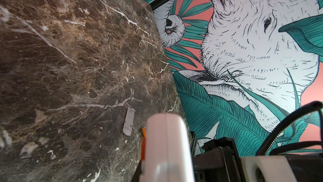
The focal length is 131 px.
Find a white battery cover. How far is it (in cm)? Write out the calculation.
Position in the image: (128, 124)
Edge pixels: (126, 135), (131, 108)
Span in pixels = sqrt((131 - 126)^2 + (135 - 108)^2) = 27 px
Physical span: about 6.2 cm
Distance = focal length * physical span / span in pixels = 131 * 6.2 / 27 = 30.1 cm
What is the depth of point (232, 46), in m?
0.648
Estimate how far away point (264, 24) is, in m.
0.589
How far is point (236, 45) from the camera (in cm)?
64.0
